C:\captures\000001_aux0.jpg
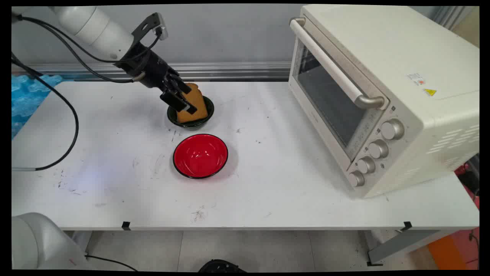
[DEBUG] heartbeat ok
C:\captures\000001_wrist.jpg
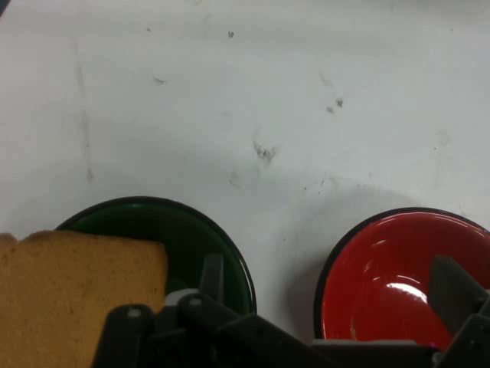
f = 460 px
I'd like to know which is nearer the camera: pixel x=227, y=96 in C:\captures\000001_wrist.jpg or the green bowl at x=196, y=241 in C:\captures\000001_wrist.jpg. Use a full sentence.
Of pixel x=227, y=96 in C:\captures\000001_wrist.jpg and the green bowl at x=196, y=241 in C:\captures\000001_wrist.jpg, nearest the camera position is the green bowl at x=196, y=241 in C:\captures\000001_wrist.jpg.
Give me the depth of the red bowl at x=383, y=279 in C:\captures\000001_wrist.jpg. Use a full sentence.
The red bowl at x=383, y=279 in C:\captures\000001_wrist.jpg appears at a camera distance of 36.4 centimetres.
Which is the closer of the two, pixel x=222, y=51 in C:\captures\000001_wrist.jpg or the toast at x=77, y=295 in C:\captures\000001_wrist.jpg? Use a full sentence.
Pixel x=222, y=51 in C:\captures\000001_wrist.jpg and the toast at x=77, y=295 in C:\captures\000001_wrist.jpg differ in depth, and the closer of them is the toast at x=77, y=295 in C:\captures\000001_wrist.jpg.
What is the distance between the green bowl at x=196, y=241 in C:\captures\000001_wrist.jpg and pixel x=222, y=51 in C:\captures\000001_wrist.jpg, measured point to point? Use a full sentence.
The distance of the green bowl at x=196, y=241 in C:\captures\000001_wrist.jpg from pixel x=222, y=51 in C:\captures\000001_wrist.jpg is about 19.8 centimetres.
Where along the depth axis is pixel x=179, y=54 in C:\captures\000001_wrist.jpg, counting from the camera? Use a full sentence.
The depth of pixel x=179, y=54 in C:\captures\000001_wrist.jpg is 43.0 centimetres.
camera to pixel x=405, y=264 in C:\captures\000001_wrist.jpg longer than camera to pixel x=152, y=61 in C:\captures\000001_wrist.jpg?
No
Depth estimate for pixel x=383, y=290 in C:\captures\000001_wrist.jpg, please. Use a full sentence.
The distance from the camera to pixel x=383, y=290 in C:\captures\000001_wrist.jpg is 36.2 centimetres.
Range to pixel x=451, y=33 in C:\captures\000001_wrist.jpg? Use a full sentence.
Pixel x=451, y=33 in C:\captures\000001_wrist.jpg is at a depth of 45.6 centimetres.
